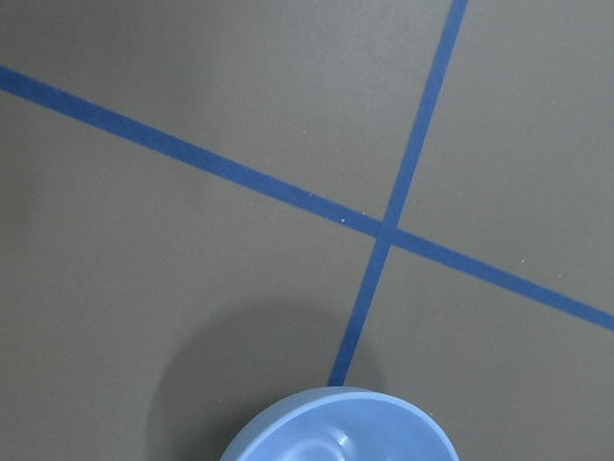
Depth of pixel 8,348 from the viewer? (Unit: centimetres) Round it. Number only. 24
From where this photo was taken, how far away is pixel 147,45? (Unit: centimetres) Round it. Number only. 26
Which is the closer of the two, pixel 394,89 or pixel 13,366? pixel 13,366
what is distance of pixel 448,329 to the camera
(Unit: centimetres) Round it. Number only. 33
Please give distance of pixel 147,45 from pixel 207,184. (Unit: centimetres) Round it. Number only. 7
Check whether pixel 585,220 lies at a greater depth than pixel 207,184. Yes.
